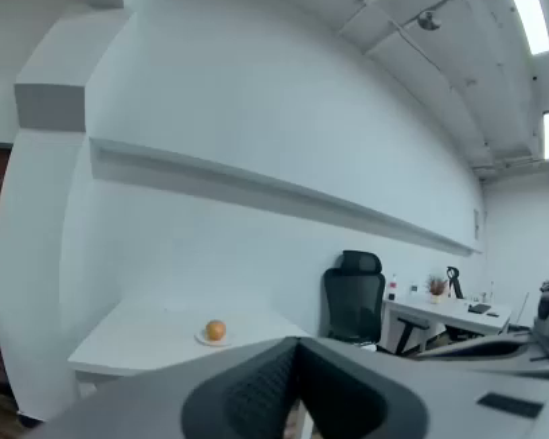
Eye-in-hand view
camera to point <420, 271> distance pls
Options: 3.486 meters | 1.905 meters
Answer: 1.905 meters
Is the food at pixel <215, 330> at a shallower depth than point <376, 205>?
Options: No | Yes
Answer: Yes
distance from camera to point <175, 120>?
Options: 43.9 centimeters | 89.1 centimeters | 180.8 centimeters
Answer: 89.1 centimeters
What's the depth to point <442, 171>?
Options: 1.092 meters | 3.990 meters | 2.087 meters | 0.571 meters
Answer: 2.087 meters
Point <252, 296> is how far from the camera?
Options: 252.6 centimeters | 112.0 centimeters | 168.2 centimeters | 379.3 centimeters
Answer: 112.0 centimeters
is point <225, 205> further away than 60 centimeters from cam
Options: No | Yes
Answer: Yes
